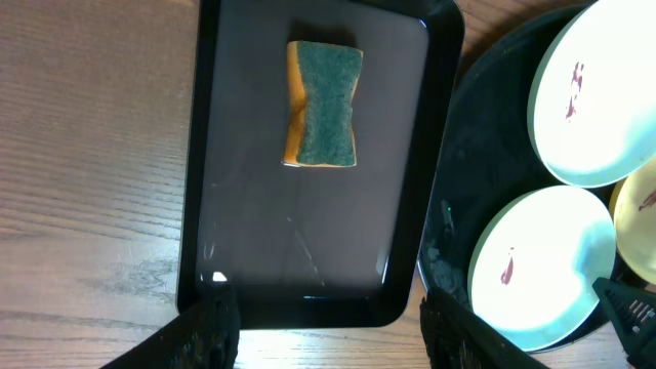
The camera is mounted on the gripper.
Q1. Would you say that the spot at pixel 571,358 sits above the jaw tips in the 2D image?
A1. No

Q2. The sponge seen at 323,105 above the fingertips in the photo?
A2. Yes

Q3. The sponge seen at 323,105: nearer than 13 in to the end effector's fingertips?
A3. Yes

